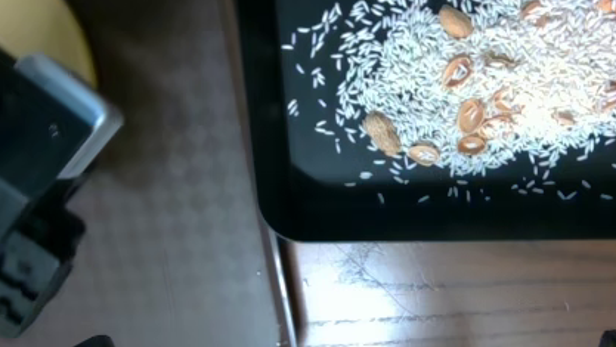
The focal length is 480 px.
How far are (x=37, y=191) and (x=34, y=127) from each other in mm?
25

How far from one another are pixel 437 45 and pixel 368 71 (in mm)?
41

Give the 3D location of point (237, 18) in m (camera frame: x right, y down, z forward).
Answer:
(-0.038, -0.084, 0.269)

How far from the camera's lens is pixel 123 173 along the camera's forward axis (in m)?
0.324

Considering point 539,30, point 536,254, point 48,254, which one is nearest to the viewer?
point 48,254

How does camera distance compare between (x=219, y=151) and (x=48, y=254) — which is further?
(x=219, y=151)

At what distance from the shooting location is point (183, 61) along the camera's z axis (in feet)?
0.977

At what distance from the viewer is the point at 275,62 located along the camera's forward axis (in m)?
0.286

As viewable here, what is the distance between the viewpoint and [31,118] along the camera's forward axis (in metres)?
0.192

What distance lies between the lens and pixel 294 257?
0.314 metres

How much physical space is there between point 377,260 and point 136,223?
6.42 inches

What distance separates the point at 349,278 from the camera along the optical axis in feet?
1.017

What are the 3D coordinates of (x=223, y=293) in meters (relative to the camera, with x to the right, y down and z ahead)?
(-0.057, 0.082, 0.329)

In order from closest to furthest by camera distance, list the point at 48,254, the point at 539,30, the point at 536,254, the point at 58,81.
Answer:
1. the point at 58,81
2. the point at 48,254
3. the point at 539,30
4. the point at 536,254

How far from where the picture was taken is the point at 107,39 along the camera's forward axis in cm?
30.5

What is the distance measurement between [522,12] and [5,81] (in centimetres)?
23.9

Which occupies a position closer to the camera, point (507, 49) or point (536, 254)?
point (507, 49)

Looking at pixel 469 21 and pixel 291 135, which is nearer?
pixel 469 21

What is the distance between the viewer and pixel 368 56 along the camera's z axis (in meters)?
0.274

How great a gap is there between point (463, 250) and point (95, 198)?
9.63 inches

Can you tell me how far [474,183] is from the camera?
0.911ft

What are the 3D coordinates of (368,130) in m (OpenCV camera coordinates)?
(0.036, -0.025, 0.281)

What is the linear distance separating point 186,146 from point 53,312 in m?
0.171
